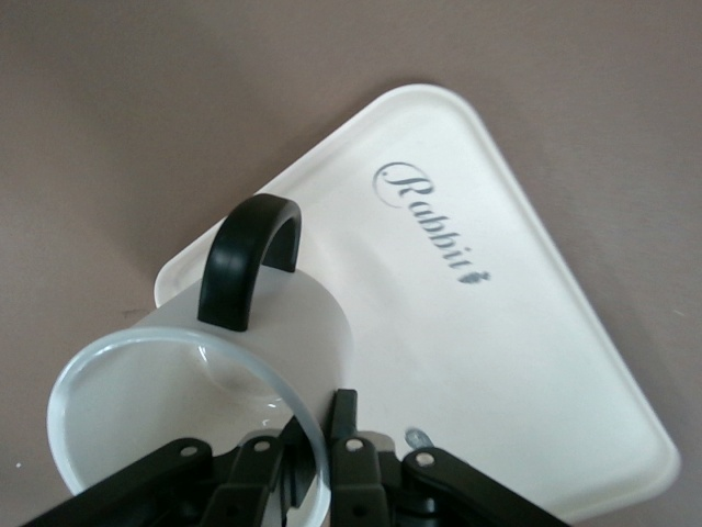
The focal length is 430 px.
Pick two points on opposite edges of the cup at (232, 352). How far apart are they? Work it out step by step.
Actual size: about 8.2 cm
Edges: (108, 335), (344, 368)
Size in the image = sqrt((344 - 108)^2 + (368 - 335)^2) = 238 px
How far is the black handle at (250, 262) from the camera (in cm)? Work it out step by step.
Actual size: about 4.7 cm
Edges: (232, 330), (270, 194)
Size in the image = sqrt((270 - 232)^2 + (330 - 194)^2) = 141 px
Depth = focal length * actual size / size in the image = 430 * 4.7 / 141 = 14.3 cm
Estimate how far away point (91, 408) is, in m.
0.152
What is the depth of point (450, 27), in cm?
19.9
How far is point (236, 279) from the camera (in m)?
0.127
